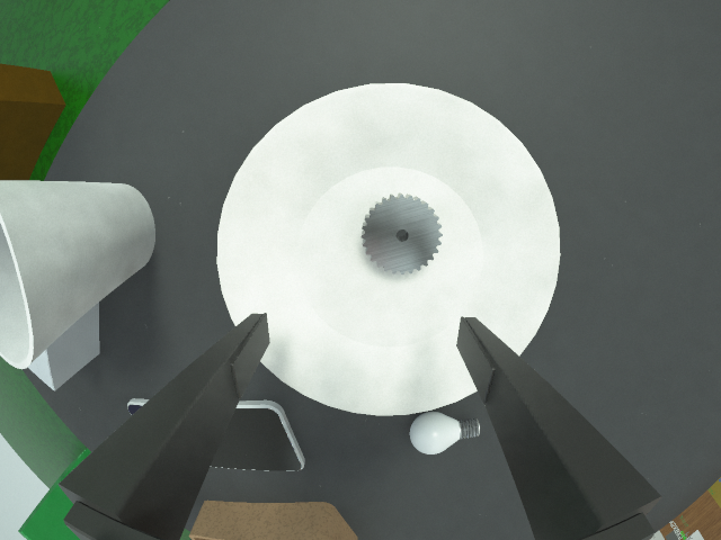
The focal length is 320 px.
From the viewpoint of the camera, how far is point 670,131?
0.138 meters

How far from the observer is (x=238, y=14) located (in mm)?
135

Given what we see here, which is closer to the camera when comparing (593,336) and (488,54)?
(488,54)

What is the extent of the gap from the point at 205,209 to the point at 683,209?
33.4 cm

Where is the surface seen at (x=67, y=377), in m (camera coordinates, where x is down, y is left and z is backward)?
(0.082, 0.224, -0.165)

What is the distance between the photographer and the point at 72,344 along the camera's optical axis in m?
0.168

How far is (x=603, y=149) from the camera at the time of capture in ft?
0.489

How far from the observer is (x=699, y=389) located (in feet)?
0.676

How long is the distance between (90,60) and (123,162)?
1213 mm

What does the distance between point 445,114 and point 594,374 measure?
218 millimetres

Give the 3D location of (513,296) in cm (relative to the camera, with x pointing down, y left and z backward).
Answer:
(1.5, -8.5, -16.6)

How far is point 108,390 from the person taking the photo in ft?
0.731

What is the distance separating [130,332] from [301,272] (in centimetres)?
15.2

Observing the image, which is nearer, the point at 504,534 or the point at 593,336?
the point at 593,336

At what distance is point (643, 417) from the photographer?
21.4cm

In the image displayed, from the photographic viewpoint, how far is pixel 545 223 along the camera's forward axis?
0.146 m

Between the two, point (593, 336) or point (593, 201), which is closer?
point (593, 201)

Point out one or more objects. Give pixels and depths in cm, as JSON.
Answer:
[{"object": "gear", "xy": [408, 245], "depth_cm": 15.6}, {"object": "plate", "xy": [325, 269], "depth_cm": 17.5}, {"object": "phone", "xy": [254, 438], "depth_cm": 21.2}, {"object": "cup", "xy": [63, 255], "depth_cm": 9.4}, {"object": "bulb", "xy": [441, 431], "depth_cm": 18.2}]
